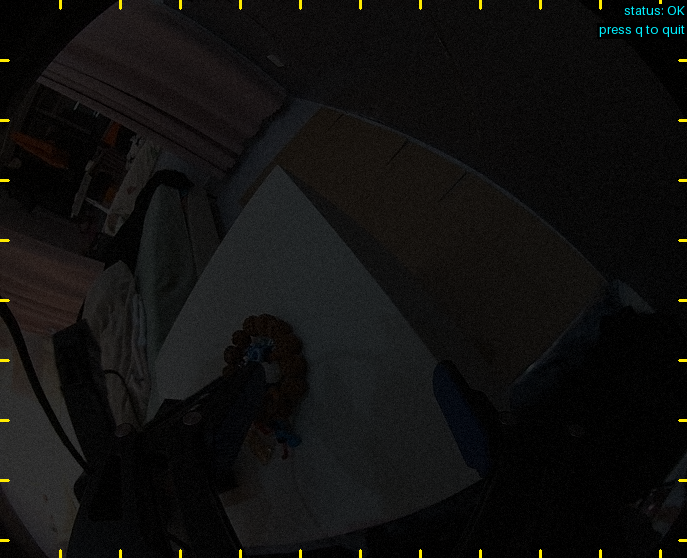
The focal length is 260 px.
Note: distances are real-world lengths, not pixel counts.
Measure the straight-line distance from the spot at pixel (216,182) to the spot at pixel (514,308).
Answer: Approx. 175.2 cm.
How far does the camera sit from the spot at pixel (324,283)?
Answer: Approx. 20.3 cm.
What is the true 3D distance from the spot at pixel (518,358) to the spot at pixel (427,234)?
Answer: Approx. 37.4 cm.
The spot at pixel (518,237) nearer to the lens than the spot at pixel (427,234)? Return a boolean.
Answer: True
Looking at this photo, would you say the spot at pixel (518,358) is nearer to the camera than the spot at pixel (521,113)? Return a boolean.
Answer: False
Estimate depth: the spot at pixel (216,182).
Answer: Approx. 147.8 cm.
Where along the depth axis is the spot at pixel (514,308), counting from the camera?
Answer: Approx. 48.1 cm.
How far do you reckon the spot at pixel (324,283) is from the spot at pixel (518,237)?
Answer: Approx. 52.4 cm.
